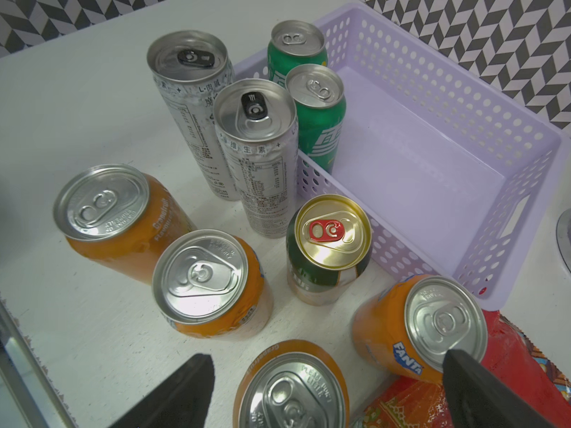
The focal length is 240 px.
Give me the depth of the dark can at (327,251). (Unit: centimetres) Use a full sentence.
Answer: The estimated depth of the dark can at (327,251) from the camera is 15.7 centimeters.
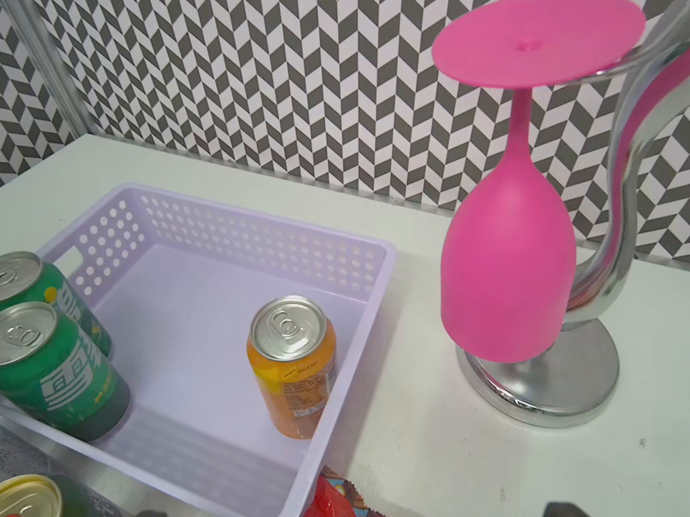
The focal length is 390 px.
Give me the depth of the chrome stand at (539,381). (Unit: centimetres) Use a full sentence.
Answer: The estimated depth of the chrome stand at (539,381) from the camera is 34.3 centimeters.
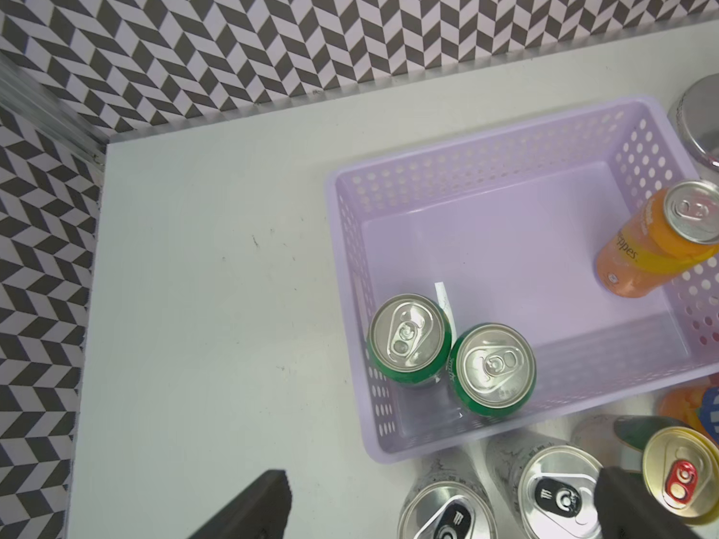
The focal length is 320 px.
Give me the depth of the spot at (270,111). (Unit: centimetres) Use a full sentence.
Answer: The estimated depth of the spot at (270,111) from the camera is 51.4 centimeters.
